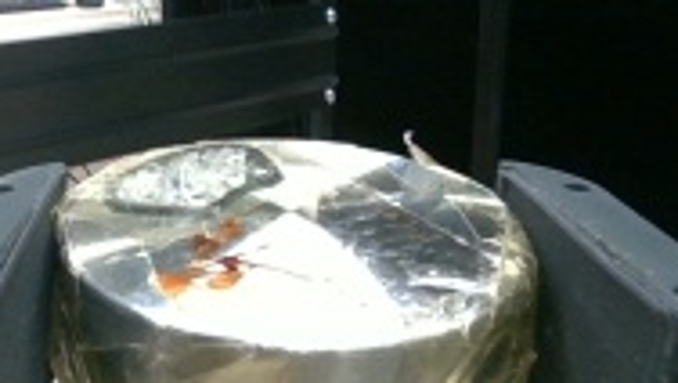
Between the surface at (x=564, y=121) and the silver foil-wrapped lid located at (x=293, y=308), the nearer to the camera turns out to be the silver foil-wrapped lid located at (x=293, y=308).
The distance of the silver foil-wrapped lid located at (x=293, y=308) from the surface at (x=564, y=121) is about 113.8cm.
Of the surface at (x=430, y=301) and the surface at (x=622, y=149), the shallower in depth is the surface at (x=430, y=301).
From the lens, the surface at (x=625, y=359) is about 8.2cm away.
